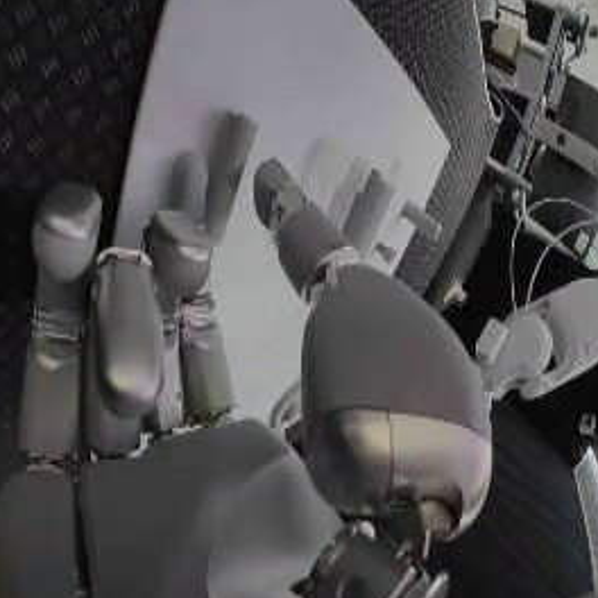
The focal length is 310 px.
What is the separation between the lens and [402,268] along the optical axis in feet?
1.514

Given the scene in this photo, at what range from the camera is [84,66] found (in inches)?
2.92

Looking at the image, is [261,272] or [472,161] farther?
[472,161]

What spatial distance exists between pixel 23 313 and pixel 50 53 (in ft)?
0.308

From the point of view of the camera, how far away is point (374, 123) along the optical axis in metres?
0.207

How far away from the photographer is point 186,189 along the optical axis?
126 mm

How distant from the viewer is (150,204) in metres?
0.116

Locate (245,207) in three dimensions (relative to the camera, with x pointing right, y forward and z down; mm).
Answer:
(-28, 159, -40)

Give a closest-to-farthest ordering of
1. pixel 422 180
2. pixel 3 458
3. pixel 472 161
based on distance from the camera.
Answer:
pixel 3 458 < pixel 422 180 < pixel 472 161

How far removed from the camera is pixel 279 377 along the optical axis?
31.9 centimetres

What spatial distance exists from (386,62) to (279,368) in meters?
0.236

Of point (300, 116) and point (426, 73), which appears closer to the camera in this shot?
point (300, 116)

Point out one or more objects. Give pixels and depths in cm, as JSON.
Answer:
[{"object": "small grey bar", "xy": [227, 152], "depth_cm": 11.5}, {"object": "board", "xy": [268, 21], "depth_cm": 11.0}]

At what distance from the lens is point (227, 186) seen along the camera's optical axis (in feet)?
0.397

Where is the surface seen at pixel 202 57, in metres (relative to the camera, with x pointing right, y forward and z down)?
(-0.036, 0.099, -0.076)

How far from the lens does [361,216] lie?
0.208m

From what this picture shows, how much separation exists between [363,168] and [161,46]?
0.471 ft

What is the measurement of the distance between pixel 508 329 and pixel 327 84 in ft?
1.364
